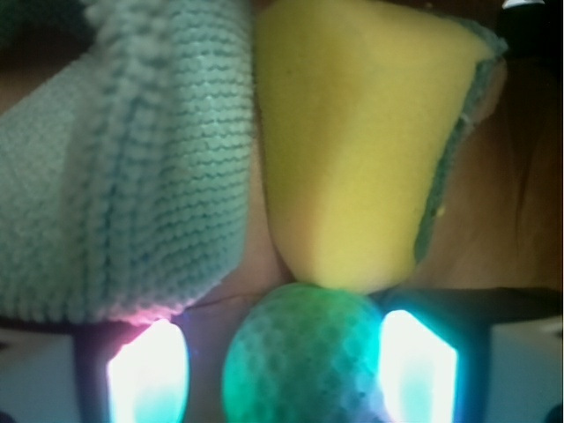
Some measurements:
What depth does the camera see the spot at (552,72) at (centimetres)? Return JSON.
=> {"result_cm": 9.6}
